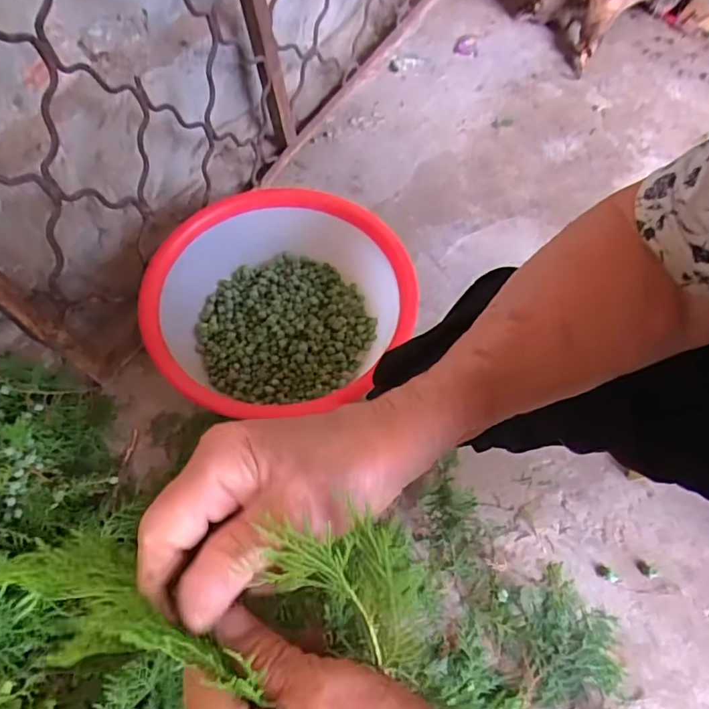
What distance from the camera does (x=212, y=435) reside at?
214mm

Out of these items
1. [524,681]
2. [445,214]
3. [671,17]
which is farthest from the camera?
[671,17]

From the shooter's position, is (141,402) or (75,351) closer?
(75,351)

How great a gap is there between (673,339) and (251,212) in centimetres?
62.6

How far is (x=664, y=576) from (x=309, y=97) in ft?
3.131

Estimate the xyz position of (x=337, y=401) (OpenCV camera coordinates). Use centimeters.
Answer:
(-2.1, 5.6, 63.1)

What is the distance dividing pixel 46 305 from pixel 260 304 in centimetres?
28.7

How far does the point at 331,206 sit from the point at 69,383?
17.85 inches

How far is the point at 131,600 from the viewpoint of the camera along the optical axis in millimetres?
210

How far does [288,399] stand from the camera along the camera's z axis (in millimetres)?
748

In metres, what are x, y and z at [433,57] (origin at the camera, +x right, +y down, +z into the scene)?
(0.173, -0.651, 1.162)

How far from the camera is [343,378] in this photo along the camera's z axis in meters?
0.765

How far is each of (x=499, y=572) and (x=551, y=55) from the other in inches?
44.24

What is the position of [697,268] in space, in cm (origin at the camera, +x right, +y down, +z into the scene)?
(16.9, -4.3, 26.2)

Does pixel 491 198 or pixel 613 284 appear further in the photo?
pixel 491 198

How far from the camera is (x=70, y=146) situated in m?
0.694

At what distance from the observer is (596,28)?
114.0cm

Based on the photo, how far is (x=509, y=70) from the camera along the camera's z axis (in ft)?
3.788

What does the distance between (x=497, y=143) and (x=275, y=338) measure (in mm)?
608

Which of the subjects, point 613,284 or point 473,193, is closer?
point 613,284

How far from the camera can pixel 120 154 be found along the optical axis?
2.403ft

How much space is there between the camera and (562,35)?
123.0cm

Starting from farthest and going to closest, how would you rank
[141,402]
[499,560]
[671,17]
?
[671,17], [141,402], [499,560]
